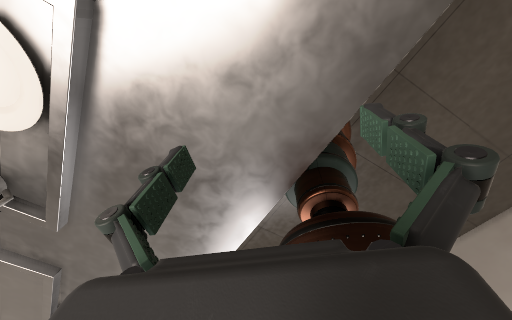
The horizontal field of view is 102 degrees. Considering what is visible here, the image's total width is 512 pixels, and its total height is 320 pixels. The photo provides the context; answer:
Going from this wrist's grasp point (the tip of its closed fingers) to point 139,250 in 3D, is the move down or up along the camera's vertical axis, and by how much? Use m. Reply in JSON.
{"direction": "down", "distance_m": 0.052}

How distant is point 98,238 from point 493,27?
1.924 m

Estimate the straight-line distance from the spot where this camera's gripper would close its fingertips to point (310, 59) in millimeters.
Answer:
255

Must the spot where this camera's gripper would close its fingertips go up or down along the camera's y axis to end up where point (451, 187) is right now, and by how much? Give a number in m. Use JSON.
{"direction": "down", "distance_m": 0.026}

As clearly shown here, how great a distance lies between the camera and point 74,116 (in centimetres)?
42.2

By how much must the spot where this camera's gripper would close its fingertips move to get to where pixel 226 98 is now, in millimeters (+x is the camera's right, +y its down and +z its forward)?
(-67, -101, 229)

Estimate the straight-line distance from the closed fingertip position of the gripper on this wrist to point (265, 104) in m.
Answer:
0.247

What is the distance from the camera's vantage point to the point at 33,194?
1.866ft

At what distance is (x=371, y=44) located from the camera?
33.8 centimetres

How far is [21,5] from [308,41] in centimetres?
47.3

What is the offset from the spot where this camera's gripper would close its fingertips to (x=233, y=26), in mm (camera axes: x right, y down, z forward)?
(-47, -199, 168)

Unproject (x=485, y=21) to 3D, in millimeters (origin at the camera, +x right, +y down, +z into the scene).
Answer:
(1120, -676, 1022)

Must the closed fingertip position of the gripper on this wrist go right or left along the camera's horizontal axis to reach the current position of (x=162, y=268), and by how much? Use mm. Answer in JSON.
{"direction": "left", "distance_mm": 36}

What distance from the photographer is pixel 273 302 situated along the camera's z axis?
1.50 inches

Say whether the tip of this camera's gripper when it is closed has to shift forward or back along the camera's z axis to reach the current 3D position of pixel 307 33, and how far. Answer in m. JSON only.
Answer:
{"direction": "forward", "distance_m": 0.167}

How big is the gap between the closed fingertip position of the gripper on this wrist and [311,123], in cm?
26.8

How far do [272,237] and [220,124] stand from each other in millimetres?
1719

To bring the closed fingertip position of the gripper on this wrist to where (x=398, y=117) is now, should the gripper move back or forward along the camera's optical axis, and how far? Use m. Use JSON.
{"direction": "back", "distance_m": 0.051}

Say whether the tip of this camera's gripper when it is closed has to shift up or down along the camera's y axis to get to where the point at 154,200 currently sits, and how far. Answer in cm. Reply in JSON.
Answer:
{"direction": "down", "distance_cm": 4.1}

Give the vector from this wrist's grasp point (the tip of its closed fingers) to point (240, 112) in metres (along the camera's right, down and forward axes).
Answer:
(-0.041, -0.077, 0.242)
